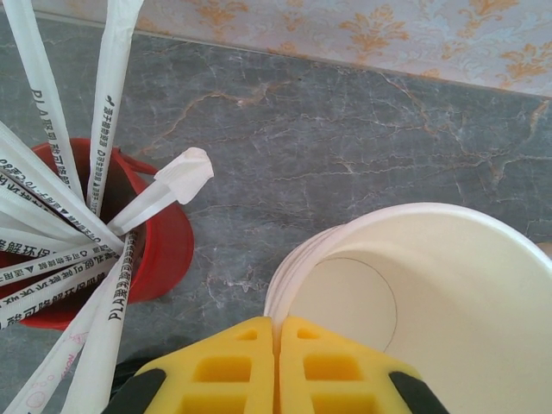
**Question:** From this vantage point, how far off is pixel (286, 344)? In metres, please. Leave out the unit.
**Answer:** 0.074

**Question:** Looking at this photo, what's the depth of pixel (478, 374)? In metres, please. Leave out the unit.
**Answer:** 0.118

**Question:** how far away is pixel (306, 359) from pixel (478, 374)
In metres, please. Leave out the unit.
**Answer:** 0.086

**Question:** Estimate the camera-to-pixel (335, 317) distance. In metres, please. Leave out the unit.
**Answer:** 0.156

